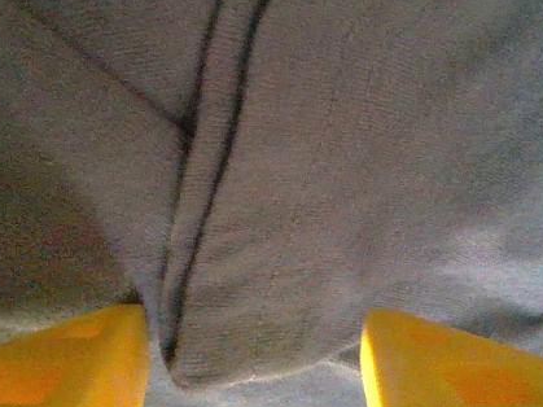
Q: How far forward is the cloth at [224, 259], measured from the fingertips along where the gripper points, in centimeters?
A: Looks like 0.7 centimeters.
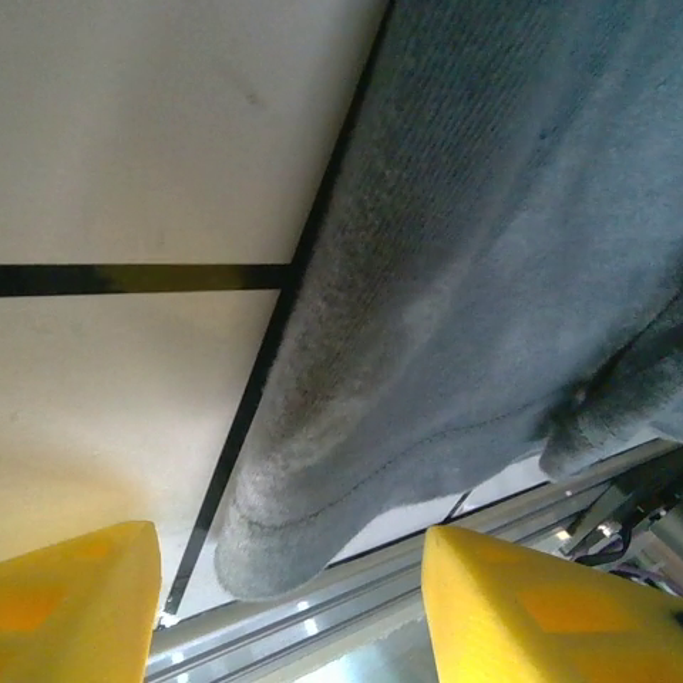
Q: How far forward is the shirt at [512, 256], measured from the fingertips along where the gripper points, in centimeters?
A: Looks like 1.6 centimeters.
